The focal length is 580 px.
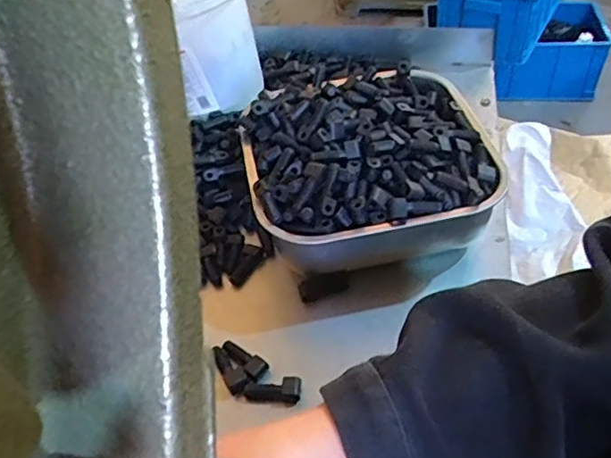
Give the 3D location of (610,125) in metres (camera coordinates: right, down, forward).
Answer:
(1.047, -0.356, 1.975)

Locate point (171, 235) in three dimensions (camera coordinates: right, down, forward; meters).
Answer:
(-0.025, 0.001, 0.110)

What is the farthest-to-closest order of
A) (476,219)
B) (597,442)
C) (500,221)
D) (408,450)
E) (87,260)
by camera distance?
(500,221) → (476,219) → (597,442) → (408,450) → (87,260)

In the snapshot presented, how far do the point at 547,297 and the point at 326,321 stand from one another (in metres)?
0.151

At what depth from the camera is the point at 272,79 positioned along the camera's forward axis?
588mm

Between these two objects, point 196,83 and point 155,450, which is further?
point 196,83

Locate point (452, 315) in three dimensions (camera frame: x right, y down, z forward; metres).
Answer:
(0.080, 0.047, 0.315)

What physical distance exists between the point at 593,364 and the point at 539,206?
125.9cm

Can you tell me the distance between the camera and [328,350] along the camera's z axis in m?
0.392

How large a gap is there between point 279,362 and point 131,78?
1.008ft

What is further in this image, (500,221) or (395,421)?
(500,221)

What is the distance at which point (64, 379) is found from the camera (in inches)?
4.65

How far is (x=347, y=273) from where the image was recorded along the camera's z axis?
1.388 ft

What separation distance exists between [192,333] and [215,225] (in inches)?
13.61

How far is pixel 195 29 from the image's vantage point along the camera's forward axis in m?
0.491

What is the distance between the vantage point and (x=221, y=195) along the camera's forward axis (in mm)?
475

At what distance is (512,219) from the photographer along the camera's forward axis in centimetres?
145.2

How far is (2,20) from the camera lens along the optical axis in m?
0.097

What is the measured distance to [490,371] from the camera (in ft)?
0.939

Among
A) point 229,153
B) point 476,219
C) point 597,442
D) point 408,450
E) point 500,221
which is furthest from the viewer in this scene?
point 229,153

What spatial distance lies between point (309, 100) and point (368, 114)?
0.151ft

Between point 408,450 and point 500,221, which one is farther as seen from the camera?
point 500,221

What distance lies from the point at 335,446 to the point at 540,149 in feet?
4.441
